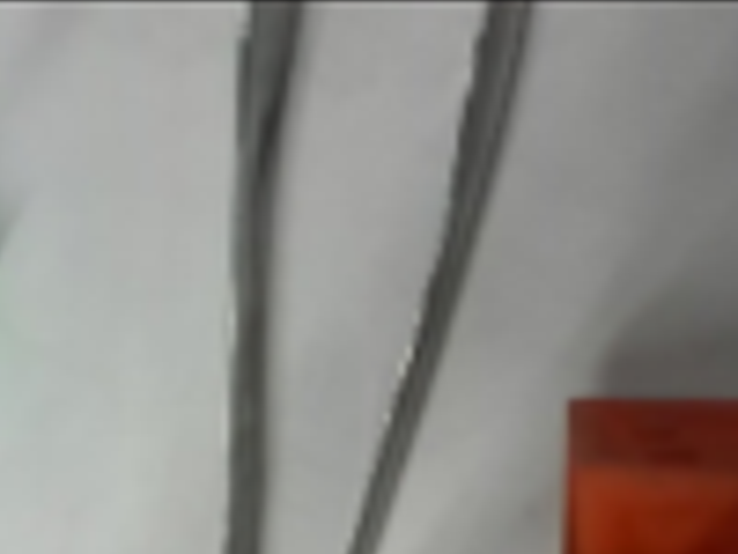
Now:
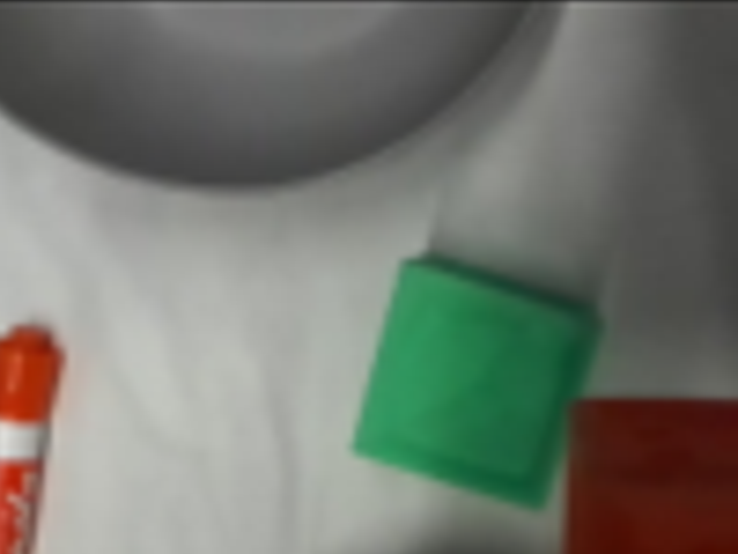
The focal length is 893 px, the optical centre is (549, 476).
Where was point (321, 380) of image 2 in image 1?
out of view
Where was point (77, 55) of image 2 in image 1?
out of view
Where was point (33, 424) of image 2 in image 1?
out of view
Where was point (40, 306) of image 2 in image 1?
out of view
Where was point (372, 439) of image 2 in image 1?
out of view
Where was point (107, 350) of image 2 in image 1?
out of view
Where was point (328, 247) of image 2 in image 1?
out of view
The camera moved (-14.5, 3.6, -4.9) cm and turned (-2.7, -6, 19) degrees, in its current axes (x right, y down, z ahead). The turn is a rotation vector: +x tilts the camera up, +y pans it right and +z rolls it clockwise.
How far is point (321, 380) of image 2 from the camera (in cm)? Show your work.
In image 1: out of view, so can't triangulate
Depth ≈ 29.4 cm
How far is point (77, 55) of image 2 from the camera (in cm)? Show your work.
In image 1: out of view, so can't triangulate
Depth ≈ 24.7 cm
